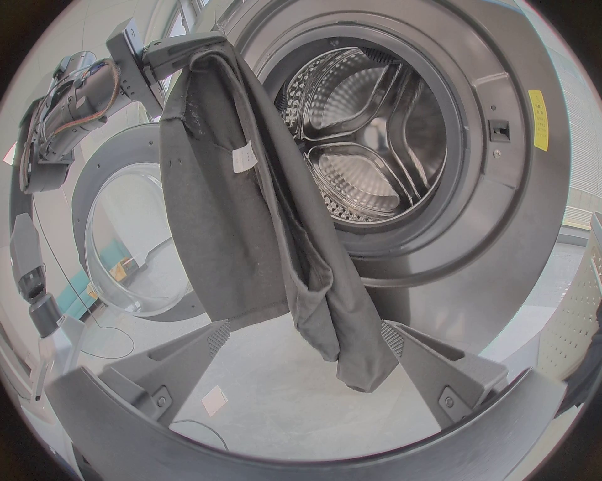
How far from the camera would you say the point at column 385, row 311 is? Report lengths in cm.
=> 28.7 cm
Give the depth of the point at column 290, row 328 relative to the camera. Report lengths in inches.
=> 20.2 in
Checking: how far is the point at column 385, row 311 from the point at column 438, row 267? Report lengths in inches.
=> 6.0 in
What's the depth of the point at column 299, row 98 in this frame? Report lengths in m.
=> 0.387 m
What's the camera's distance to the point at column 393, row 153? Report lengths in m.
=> 0.362 m
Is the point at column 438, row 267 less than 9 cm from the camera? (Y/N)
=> N
